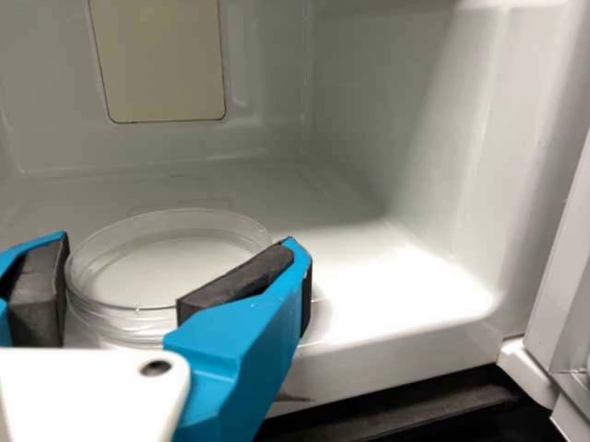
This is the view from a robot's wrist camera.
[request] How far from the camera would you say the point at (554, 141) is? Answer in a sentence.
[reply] The camera is 156 millimetres from the point at (554, 141).
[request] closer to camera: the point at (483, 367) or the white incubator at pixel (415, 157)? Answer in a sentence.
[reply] The point at (483, 367) sits closer.
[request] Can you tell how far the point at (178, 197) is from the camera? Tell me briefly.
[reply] Somewhere near 335 millimetres.
